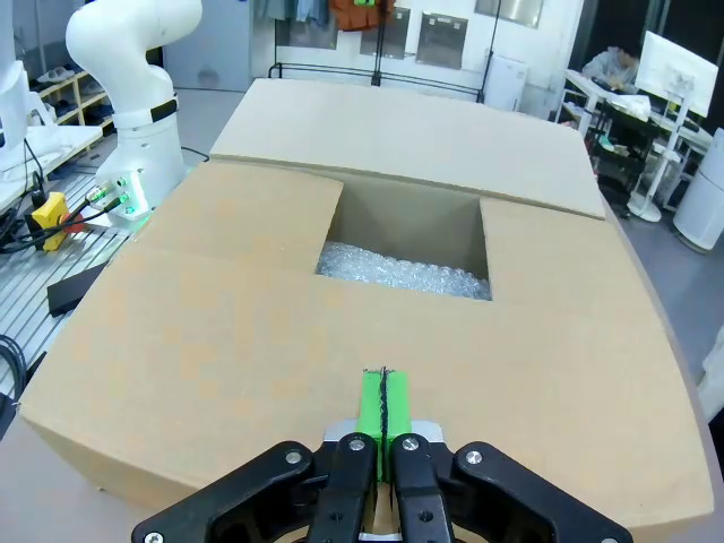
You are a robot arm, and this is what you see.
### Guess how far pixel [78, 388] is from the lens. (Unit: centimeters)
14.5 centimeters

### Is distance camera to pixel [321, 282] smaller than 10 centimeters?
no

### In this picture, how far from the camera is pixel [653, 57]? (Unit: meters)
1.900 meters

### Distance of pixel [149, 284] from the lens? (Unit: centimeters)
19.6 centimeters

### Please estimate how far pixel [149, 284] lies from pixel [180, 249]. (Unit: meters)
0.045 meters

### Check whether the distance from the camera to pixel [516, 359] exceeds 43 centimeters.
no

